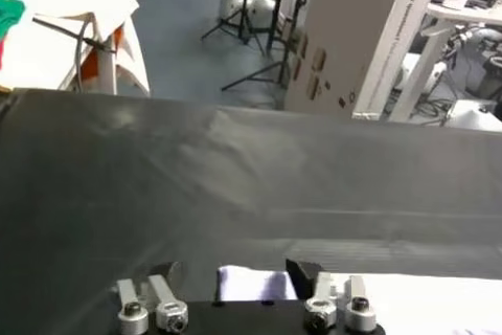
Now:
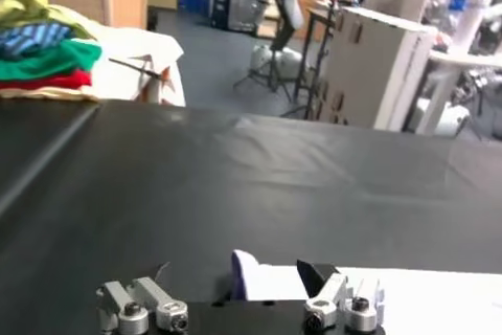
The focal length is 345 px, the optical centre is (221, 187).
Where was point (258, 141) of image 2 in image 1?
[245, 155]
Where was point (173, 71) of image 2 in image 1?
[128, 29]
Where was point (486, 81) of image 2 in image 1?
[471, 34]
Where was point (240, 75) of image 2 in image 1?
[208, 26]
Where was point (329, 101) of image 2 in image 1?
[309, 59]
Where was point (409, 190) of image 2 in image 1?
[457, 228]
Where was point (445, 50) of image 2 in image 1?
[441, 2]
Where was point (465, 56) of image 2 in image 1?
[462, 9]
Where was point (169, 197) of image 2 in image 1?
[111, 286]
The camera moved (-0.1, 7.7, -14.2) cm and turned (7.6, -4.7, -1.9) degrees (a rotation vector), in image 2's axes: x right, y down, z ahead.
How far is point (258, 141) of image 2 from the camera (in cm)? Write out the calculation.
Same point in image 1: (245, 155)
Lens distortion: small
With the camera's turn undone = (245, 155) rotated by (-7.6, 4.7, 1.9) degrees = (274, 202)
Disparity in y = 202 - 141 = 61 px
Pixels from centre = 202 - 187 = 15 px
Depth = (focal length × move down - pixels from centre × move ahead) / disparity = (345 × 7.7 - 15 × (-14.2)) / 61 = (2656.5 - (-213)) / 61 = 2869.5 / 61 = 47.0 cm
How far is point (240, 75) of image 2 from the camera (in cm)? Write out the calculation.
Same point in image 1: (208, 26)
Lens distortion: small
With the camera's turn undone = (208, 26) rotated by (-7.6, 4.7, 1.9) degrees = (241, 79)
Disparity in y = 79 - 75 = 4 px, too small to triangulate
Depth by eye ≈ 353.5 cm
